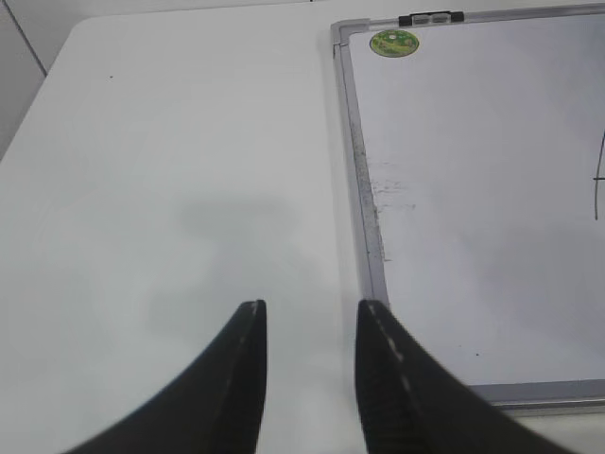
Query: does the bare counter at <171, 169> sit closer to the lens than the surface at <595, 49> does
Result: yes
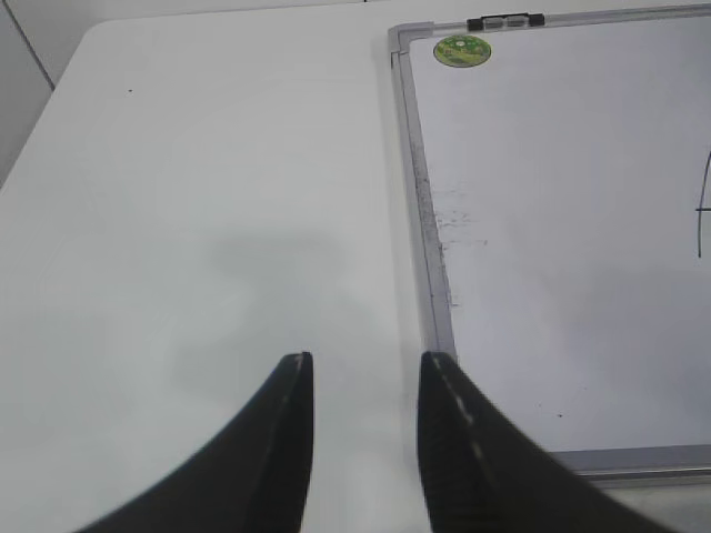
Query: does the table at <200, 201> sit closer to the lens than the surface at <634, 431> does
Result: no
